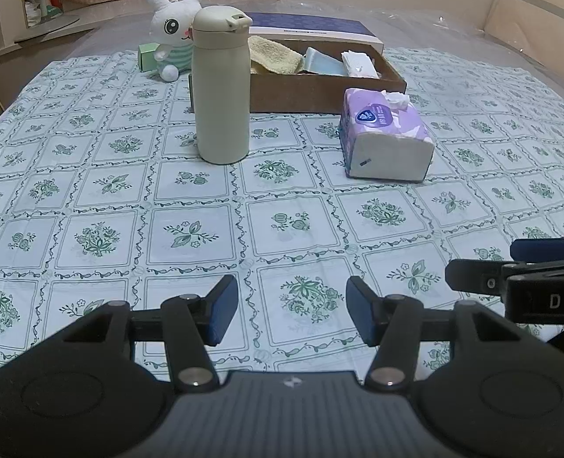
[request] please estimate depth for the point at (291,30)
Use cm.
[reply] Looking through the camera, the point at (291,30) is about 64.1 centimetres away.
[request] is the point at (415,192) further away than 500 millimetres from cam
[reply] no
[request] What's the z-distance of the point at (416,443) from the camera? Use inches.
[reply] The estimated depth of the point at (416,443) from the camera is 1.7 inches.
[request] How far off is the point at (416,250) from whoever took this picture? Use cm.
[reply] From the viewpoint of this photo, the point at (416,250) is 31.2 centimetres away.
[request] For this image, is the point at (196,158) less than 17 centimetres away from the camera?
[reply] no
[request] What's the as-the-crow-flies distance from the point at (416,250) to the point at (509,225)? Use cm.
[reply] distance from the point at (416,250) to the point at (509,225) is roughly 14.8 centimetres
